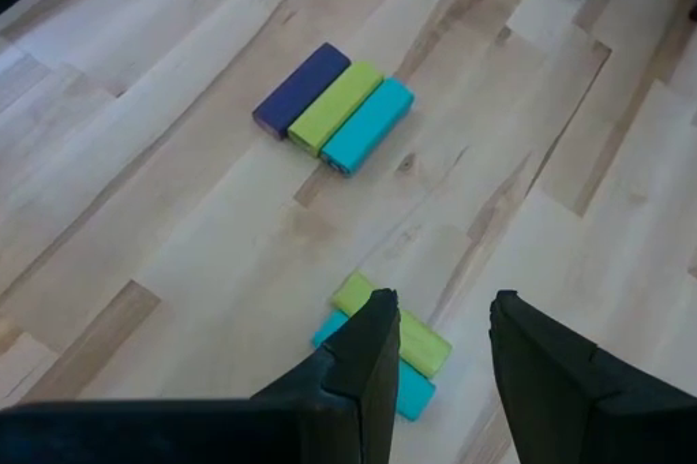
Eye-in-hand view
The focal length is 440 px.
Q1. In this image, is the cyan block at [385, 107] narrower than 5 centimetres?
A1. Yes.

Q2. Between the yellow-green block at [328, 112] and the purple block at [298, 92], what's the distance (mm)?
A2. It comes to 25 millimetres.

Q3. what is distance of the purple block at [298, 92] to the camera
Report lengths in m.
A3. It's roughly 0.297 metres from the lens.

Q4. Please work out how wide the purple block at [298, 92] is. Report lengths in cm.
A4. 2.4 centimetres

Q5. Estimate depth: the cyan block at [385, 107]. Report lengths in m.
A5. Estimated at 0.304 metres.

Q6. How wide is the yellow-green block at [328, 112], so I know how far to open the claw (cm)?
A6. I'd say 2.4 centimetres.

